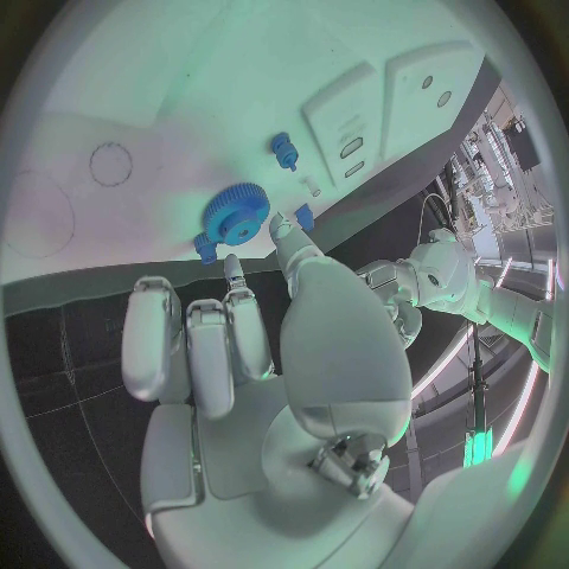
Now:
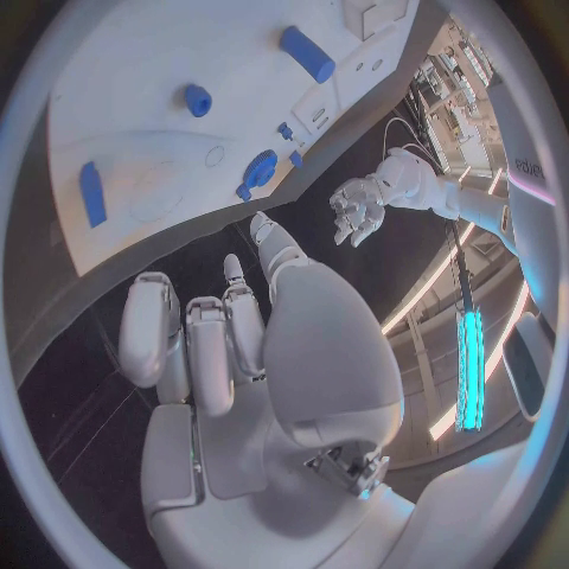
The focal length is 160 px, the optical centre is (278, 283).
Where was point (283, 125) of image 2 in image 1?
[282, 137]
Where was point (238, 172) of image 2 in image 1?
[189, 211]
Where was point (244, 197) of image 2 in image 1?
[204, 254]
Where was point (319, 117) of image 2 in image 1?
[351, 154]
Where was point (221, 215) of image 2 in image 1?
[177, 269]
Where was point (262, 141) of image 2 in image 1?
[237, 160]
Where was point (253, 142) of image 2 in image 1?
[208, 153]
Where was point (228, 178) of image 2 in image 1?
[166, 217]
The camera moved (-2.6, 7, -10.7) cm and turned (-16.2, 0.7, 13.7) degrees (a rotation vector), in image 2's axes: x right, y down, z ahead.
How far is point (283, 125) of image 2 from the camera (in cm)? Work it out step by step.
In image 1: (282, 137)
Lens distortion: too large to triangulate
Depth by eye ≈ 16.7 cm
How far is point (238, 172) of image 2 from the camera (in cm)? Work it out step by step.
In image 1: (189, 211)
Lens distortion: too large to triangulate
Depth by eye ≈ 19.9 cm
